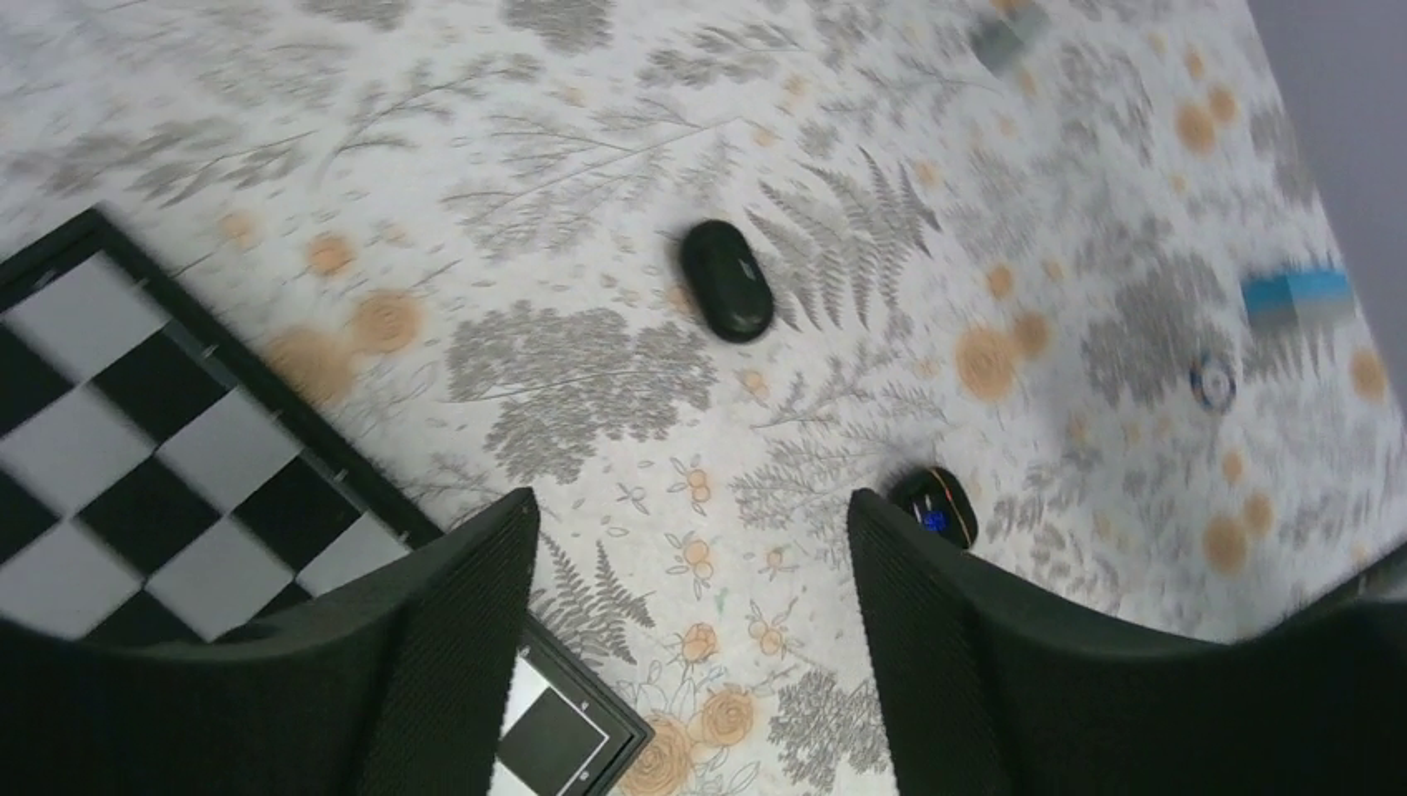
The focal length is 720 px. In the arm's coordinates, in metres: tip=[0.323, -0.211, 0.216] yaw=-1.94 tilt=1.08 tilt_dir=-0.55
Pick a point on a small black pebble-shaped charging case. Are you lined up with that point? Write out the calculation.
Small black pebble-shaped charging case: at (730, 289)
Where the gripper would land, going straight down: (560, 516)
Gap right in the picture: about 0.076 m
Gap up in the picture: about 0.114 m
Picture right, in the arm's axes = (cos(yaw), sin(yaw)) = (cos(-1.94), sin(-1.94)) = (-0.361, -0.933)
Picture up, in the arm's axes = (-sin(yaw), cos(yaw)) = (0.933, -0.361)
Move = gap right * picture right + gap up * picture up = 0.076 * (-0.361, -0.933) + 0.114 * (0.933, -0.361) = (0.079, -0.112) m
Target = tip + move = (0.323, -0.211) + (0.079, -0.112) = (0.402, -0.323) m
Length of the move = sqrt(0.079^2 + (-0.112)^2) = 0.137 m
Lined up (within 0.02 m)? 0.137 >= 0.02, so no
